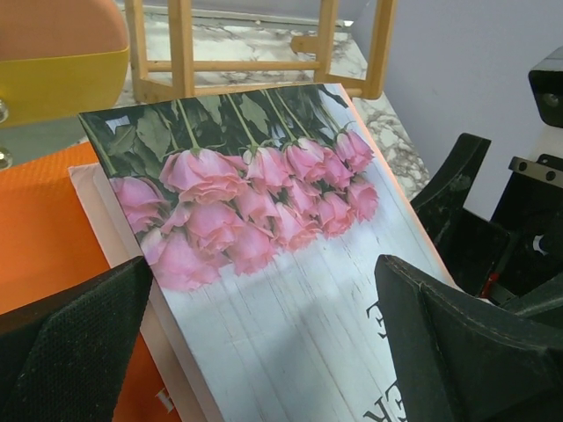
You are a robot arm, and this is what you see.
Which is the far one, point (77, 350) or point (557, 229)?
point (557, 229)

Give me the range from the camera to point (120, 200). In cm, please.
13.2 cm

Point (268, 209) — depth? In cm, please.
16.4 cm

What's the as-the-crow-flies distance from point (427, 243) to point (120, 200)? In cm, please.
16.1 cm

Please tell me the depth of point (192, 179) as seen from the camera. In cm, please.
14.9 cm

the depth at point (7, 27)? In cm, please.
24.9 cm

